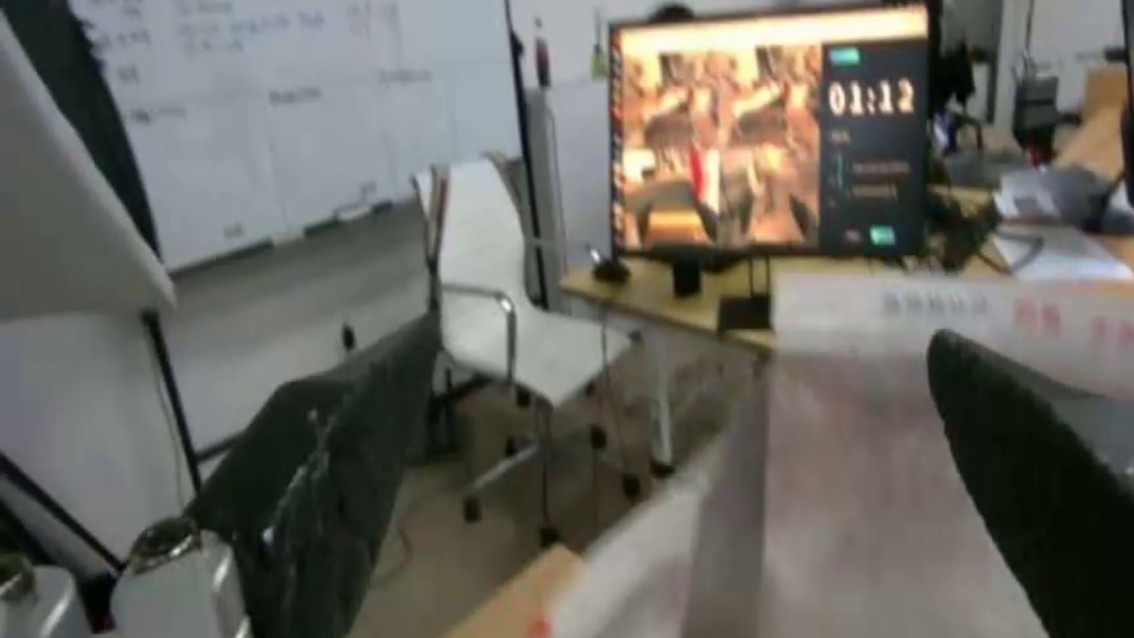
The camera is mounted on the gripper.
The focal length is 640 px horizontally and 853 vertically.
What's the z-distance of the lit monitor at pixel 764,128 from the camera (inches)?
Roughly 51.0 in.
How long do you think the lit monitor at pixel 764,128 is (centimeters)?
Roughly 63.1 cm.
